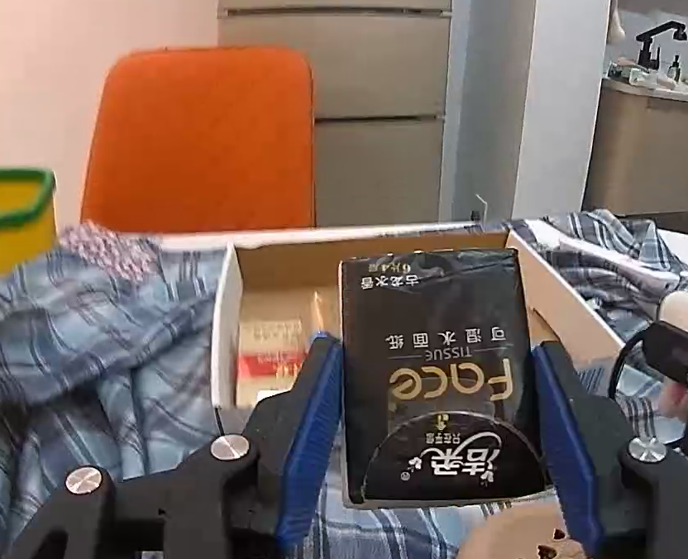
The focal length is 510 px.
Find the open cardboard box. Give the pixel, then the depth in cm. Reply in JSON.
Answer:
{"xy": [223, 297], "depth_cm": 33.6}

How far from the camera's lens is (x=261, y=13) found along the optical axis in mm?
949

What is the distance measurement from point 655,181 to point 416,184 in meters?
0.819

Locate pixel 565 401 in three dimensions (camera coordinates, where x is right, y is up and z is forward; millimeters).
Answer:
(42, -25, 90)

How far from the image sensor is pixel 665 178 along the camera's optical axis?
1353 mm

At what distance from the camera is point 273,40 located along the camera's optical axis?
97.9 cm

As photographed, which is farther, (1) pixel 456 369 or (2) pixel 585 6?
(2) pixel 585 6

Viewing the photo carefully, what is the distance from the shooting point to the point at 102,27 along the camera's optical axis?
4.342ft

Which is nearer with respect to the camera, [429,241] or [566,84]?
[429,241]

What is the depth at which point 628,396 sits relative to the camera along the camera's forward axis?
0.934 feet

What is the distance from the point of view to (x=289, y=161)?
2.110ft

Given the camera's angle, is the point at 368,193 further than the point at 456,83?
No

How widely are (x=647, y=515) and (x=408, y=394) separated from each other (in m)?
0.061

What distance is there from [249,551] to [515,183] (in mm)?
1367

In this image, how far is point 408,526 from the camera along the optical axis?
20.9cm

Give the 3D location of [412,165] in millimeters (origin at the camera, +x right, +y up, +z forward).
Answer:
(158, 266, 1165)

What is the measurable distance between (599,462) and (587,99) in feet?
4.577

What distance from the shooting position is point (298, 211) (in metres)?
0.652

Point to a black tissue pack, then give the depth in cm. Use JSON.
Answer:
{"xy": [437, 379], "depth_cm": 11.2}
